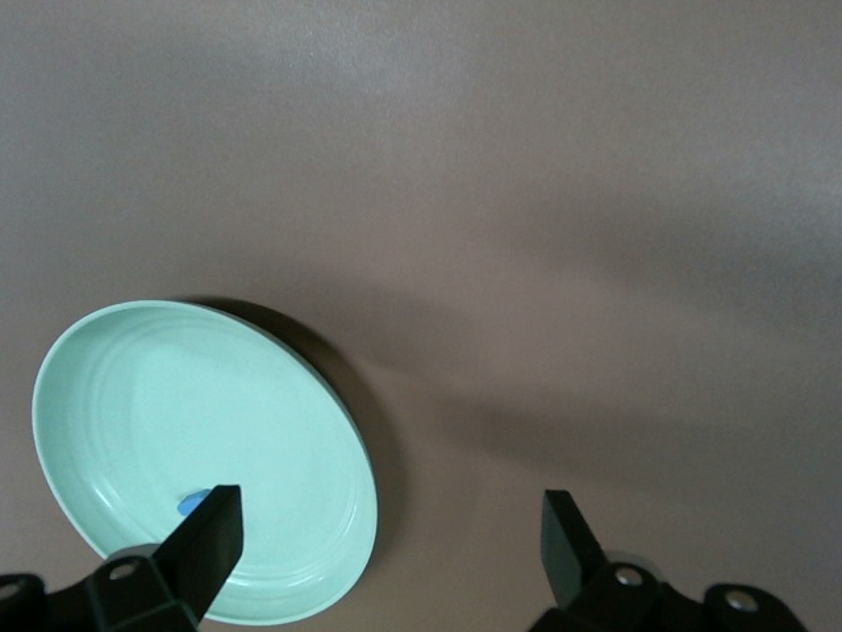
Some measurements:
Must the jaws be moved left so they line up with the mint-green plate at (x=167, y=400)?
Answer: Yes
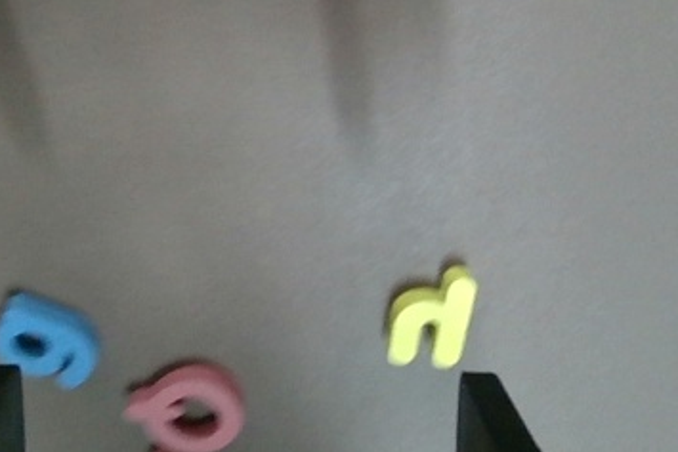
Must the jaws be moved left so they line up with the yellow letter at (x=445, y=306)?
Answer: No
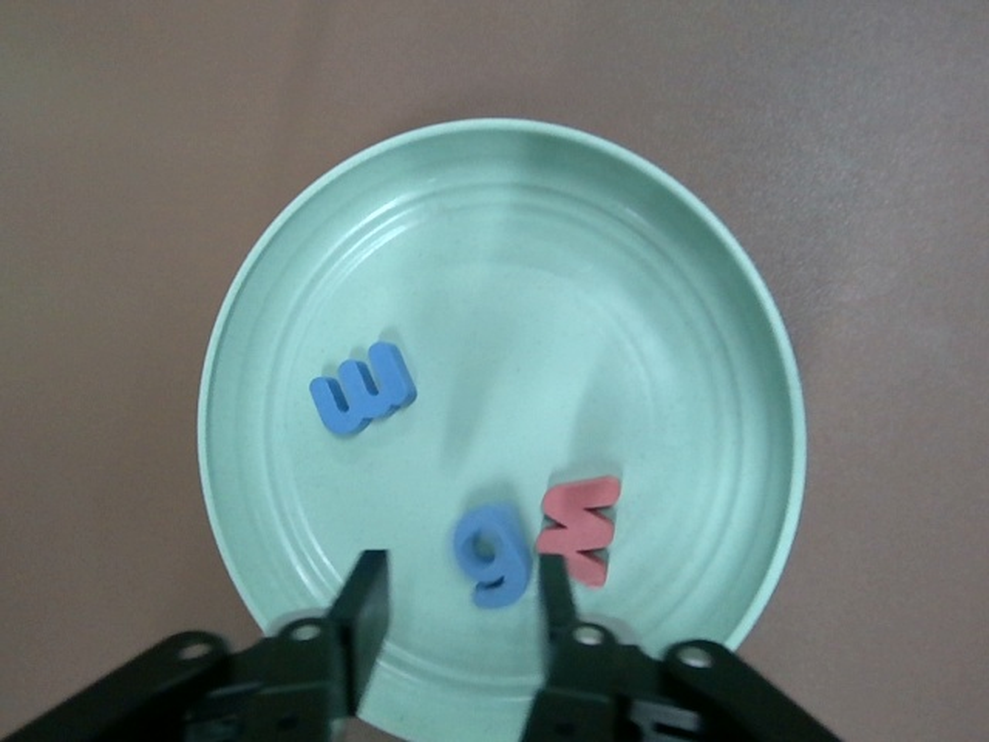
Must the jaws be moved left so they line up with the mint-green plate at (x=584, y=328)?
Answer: No
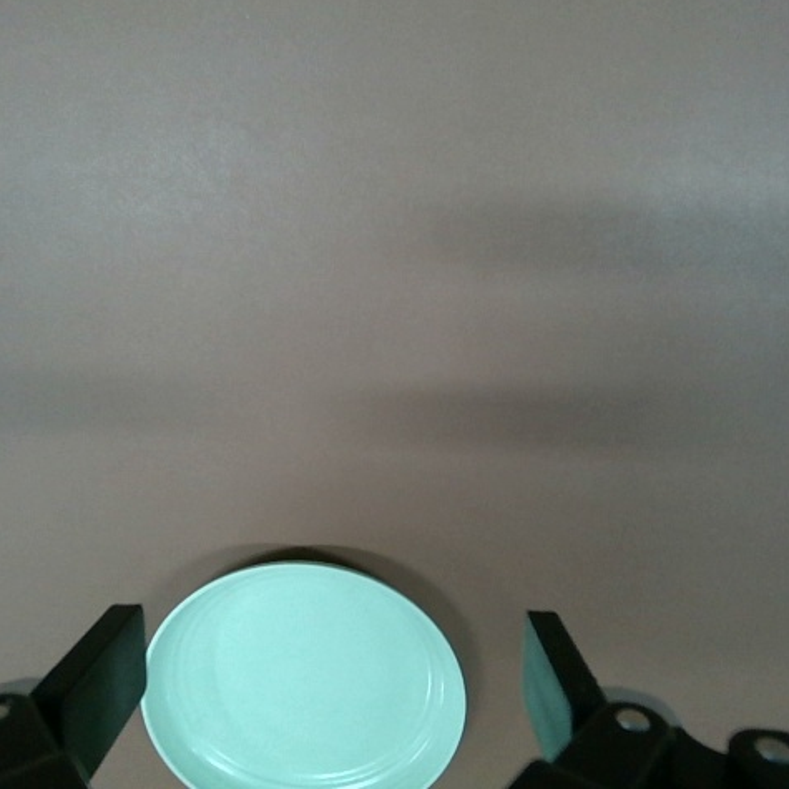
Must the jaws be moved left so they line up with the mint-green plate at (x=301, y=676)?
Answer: Yes
